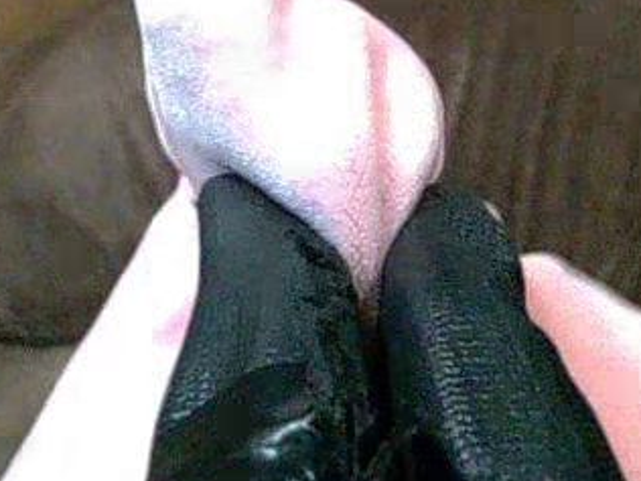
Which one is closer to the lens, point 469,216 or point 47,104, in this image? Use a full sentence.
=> Point 469,216 and point 47,104 differ in depth, and the closer of them is point 469,216.
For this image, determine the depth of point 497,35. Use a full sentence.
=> Along the camera's viewing axis, point 497,35 is 68.5 cm out.
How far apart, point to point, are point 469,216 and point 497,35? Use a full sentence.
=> The distance from point 469,216 to point 497,35 is 64.1 cm.
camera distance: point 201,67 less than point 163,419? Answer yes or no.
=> No
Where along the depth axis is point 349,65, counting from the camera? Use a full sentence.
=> Relative to the camera, point 349,65 sits at a depth of 8.7 cm.
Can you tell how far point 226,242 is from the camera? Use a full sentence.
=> Judging by eye, point 226,242 is 7.5 cm from the camera.
